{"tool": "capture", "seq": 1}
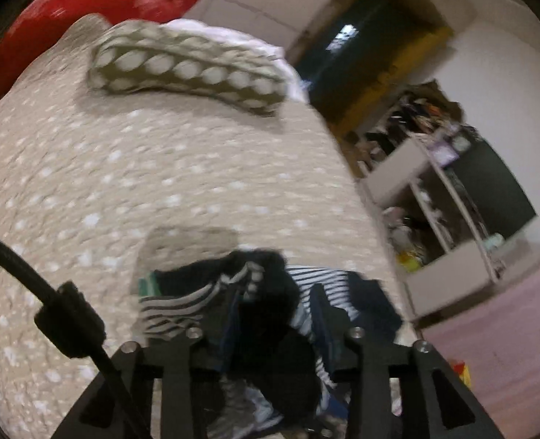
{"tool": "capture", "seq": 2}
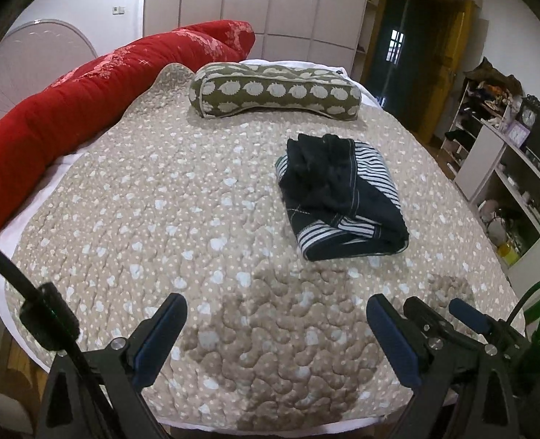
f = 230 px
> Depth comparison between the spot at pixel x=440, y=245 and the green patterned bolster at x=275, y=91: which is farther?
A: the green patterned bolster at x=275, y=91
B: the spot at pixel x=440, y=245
A
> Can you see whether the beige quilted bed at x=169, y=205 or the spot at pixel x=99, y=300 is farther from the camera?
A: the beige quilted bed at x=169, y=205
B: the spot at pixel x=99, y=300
A
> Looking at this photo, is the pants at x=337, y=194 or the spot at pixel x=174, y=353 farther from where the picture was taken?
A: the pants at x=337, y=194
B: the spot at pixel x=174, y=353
A
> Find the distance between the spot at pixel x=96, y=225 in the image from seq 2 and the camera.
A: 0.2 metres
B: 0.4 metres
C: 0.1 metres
A
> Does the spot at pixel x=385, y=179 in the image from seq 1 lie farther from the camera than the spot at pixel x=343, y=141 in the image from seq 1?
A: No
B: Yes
A
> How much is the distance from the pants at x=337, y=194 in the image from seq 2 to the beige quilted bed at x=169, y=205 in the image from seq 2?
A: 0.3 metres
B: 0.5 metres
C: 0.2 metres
C
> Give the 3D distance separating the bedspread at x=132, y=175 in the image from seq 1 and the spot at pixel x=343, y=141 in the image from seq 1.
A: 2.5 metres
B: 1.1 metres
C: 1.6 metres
A
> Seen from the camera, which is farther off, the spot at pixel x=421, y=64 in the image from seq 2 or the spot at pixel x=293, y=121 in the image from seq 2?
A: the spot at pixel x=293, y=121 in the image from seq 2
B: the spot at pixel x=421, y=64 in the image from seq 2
B
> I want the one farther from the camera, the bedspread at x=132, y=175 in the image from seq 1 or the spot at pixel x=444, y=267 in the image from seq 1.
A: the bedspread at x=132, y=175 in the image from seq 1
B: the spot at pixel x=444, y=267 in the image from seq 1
B
